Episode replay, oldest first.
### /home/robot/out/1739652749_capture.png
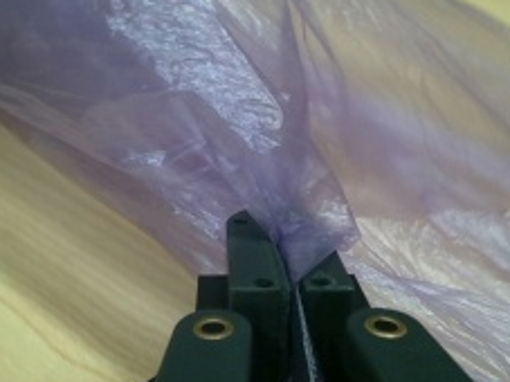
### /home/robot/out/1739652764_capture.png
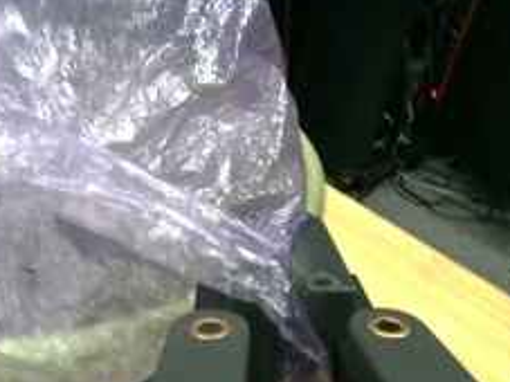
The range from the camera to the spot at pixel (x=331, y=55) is 1.622m.
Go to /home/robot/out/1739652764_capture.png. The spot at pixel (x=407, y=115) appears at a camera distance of 1.940m.
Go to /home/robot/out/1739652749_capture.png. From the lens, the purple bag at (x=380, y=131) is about 0.154m away.
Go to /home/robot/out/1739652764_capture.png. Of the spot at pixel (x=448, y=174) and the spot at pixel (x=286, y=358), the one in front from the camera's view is the spot at pixel (x=286, y=358).
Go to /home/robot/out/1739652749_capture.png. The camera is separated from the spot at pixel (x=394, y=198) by 0.137m.
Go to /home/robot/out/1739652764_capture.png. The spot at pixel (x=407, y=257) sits 0.488m from the camera.
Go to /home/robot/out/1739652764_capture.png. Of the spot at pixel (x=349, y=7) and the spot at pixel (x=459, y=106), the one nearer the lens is the spot at pixel (x=349, y=7).
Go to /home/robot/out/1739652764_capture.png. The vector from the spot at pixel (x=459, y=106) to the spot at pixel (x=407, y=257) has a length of 1.681m.
